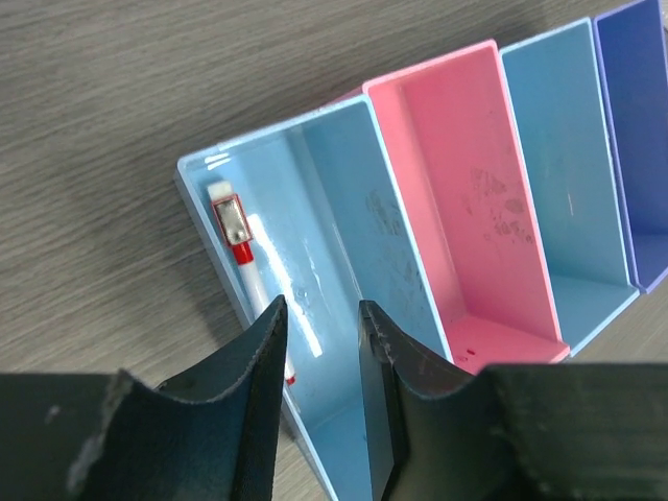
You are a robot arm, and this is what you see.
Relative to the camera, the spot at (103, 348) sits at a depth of 18.6 centimeters.
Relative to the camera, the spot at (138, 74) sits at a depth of 18.1 centimeters.
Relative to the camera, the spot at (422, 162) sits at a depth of 25.4 centimeters.
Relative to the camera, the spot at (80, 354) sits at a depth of 18.2 centimeters.
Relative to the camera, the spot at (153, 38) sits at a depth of 18.3 centimeters.
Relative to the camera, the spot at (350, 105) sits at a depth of 15.3 centimeters.
